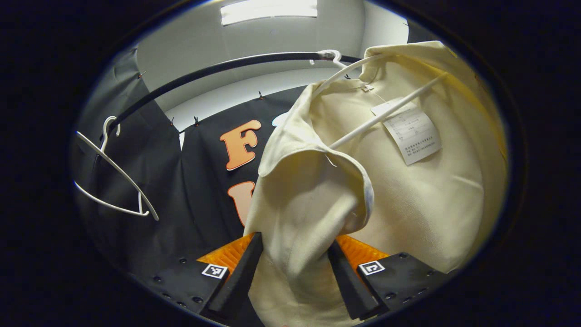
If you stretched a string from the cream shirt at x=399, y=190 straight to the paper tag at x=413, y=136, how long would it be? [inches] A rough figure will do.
2 inches

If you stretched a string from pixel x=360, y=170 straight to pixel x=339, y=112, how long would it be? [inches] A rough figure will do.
4 inches

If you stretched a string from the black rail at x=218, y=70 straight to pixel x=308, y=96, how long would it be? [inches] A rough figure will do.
6 inches

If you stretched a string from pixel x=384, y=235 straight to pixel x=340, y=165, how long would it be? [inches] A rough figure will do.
3 inches

